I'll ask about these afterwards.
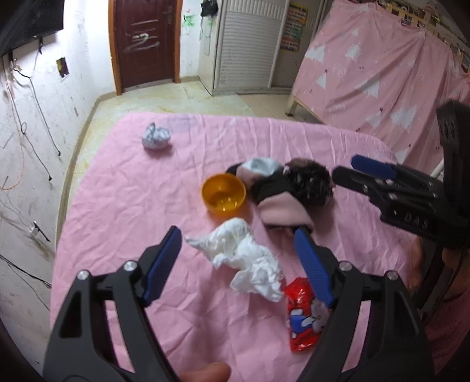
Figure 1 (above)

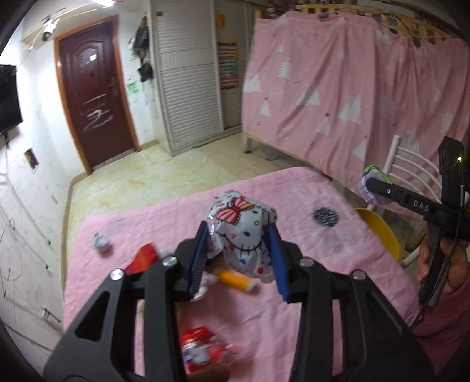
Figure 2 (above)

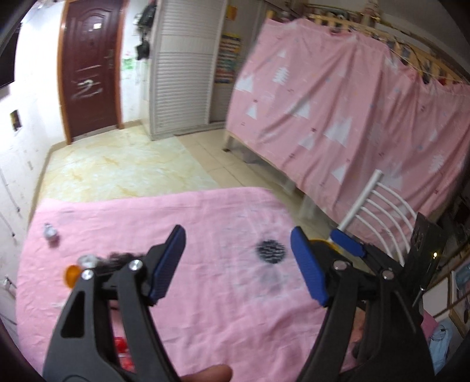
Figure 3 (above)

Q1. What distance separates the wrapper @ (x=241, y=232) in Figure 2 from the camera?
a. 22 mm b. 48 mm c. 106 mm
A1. c.

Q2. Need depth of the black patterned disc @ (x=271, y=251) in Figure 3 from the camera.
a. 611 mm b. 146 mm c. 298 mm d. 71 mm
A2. c.

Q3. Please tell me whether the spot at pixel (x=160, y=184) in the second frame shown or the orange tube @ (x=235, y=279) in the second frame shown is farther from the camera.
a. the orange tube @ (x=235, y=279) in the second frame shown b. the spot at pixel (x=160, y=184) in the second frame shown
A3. b.

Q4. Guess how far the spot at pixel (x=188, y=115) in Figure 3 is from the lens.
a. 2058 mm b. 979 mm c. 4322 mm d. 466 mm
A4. a.

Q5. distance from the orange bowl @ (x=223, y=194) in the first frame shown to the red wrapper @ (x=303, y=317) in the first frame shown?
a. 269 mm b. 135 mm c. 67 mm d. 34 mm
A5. b.

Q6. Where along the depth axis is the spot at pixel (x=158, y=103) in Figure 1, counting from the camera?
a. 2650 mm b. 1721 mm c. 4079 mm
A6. b.

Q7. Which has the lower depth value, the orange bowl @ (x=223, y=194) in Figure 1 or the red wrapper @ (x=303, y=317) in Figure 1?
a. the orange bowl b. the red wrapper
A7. b.

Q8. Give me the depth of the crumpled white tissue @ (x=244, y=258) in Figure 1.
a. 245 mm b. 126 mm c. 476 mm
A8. b.

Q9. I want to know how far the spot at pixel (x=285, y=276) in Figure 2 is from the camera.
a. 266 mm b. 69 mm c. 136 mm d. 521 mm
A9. b.

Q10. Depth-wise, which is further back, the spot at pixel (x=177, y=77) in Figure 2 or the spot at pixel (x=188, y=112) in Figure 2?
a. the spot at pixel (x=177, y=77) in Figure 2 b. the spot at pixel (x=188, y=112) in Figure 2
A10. b.

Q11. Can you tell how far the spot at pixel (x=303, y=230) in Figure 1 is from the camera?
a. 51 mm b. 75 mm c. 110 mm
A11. c.

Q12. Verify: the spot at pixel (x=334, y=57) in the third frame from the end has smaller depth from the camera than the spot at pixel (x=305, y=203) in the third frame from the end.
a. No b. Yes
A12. a.

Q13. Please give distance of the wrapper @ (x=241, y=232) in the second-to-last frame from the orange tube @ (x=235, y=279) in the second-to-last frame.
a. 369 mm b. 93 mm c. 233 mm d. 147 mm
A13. d.

